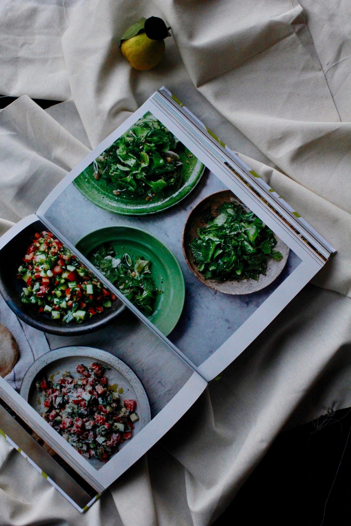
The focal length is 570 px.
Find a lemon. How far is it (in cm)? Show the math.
Position in the image: (142, 51)
Edge pixels: (120, 48), (163, 54)
Apparent span = √((163 − 120)² + (54 − 48)²) = 43 px
Real span ≈ 5.0 cm
Depth = focal length × real span ÷ apparent span = 570 × 5.0 ÷ 43 = 66.3 cm
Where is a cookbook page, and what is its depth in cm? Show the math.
Position in the image: (181, 236)
Edge pixels: (94, 150), (265, 325)
Apparent span = √((265 − 94)² + (325 − 150)²) = 245 px
Real span ≈ 27.2 cm
Depth = focal length × real span ÷ apparent span = 570 × 27.2 ÷ 245 = 63.3 cm
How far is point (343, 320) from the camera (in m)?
0.64
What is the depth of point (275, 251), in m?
0.62
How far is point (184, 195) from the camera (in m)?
0.64
